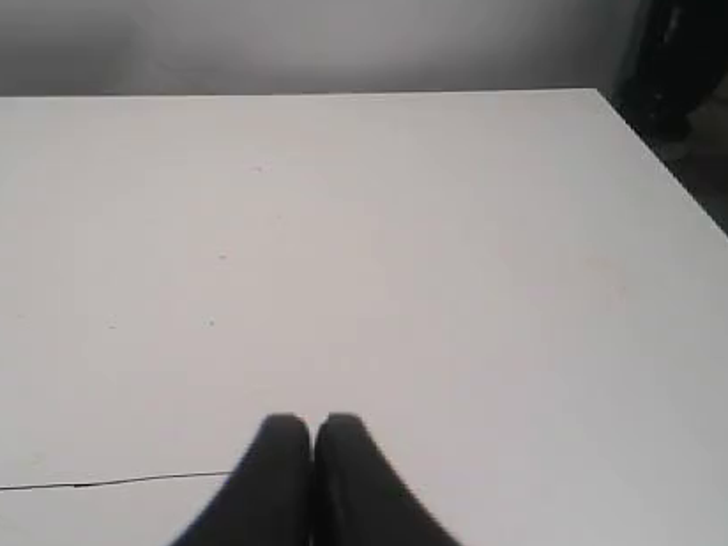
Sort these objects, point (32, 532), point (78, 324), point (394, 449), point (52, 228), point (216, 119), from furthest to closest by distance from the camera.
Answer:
point (216, 119) → point (52, 228) → point (78, 324) → point (394, 449) → point (32, 532)

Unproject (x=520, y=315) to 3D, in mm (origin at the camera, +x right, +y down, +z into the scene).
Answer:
(81, 22, 464)

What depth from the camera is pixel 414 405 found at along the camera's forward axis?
1.308 ft

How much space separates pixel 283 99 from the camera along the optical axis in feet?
2.290

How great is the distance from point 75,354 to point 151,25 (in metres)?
0.390

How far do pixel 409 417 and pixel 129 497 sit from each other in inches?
4.97

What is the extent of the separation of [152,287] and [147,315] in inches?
1.03

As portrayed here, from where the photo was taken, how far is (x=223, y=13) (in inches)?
28.21

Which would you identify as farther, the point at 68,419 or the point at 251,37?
the point at 251,37

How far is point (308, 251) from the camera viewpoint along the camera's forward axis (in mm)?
505

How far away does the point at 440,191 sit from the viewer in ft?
1.896

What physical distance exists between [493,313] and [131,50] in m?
0.425

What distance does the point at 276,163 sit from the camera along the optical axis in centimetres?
60.0

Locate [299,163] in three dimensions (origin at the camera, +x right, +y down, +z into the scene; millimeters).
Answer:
(-45, -76, 602)

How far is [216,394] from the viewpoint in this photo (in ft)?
1.299

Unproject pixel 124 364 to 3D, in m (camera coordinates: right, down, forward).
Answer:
(-0.114, 0.044, 0.409)

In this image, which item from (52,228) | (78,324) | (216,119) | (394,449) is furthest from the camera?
(216,119)

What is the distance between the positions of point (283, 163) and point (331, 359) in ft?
0.713

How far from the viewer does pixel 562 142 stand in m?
0.655

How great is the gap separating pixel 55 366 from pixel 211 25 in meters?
0.404

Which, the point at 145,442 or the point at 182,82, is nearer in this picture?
the point at 145,442

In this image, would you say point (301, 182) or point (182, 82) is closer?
point (301, 182)

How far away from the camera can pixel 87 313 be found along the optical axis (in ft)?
1.447
